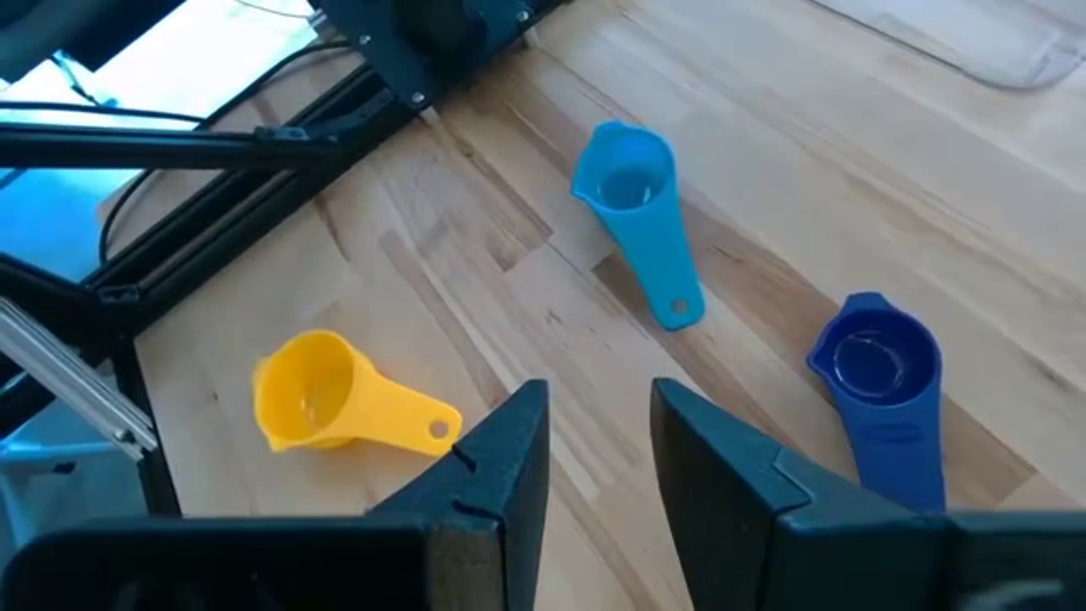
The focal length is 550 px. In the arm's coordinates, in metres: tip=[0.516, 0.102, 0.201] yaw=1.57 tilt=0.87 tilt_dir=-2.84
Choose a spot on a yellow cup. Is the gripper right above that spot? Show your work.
Yellow cup: at (299, 374)
Going straight down, the gripper lands at: (702, 508)
Error right in the image ~ -0.244 m
Error up in the image ~ 0.085 m
Image right, in the arm's axes = (cos(yaw), sin(yaw)) = (cos(1.57), sin(1.57)) = (0.001, 1.000)
Image up, in the arm's axes = (-sin(yaw), cos(yaw)) = (-1.000, 0.001)
Move = error right * image right + error up * image up = -0.244 * (0.001, 1.000) + 0.085 * (-1.000, 0.001) = (-0.085, -0.244) m
Target = tip + move = (0.516, 0.102) + (-0.085, -0.244) = (0.431, -0.142) m
Distance to move = sqrt((-0.085)**2 + (-0.244)**2) = 0.258 m
Lined up (within 0.02 m)? 0.258 >= 0.02, so no
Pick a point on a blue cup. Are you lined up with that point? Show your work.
Blue cup: at (623, 177)
Going straight down, the gripper lands at: (702, 508)
Error right in the image ~ -0.027 m
Error up in the image ~ 0.209 m
Image right, in the arm's axes = (cos(yaw), sin(yaw)) = (cos(1.57), sin(1.57)) = (0.001, 1.000)
Image up, in the arm's axes = (-sin(yaw), cos(yaw)) = (-1.000, 0.001)
Move = error right * image right + error up * image up = -0.027 * (0.001, 1.000) + 0.209 * (-1.000, 0.001) = (-0.209, -0.027) m
Target = tip + move = (0.516, 0.102) + (-0.209, -0.027) = (0.307, 0.075) m
Distance to move = sqrt((-0.209)**2 + (-0.027)**2) = 0.211 m
Lined up (within 0.02 m)? 0.211 >= 0.02, so no
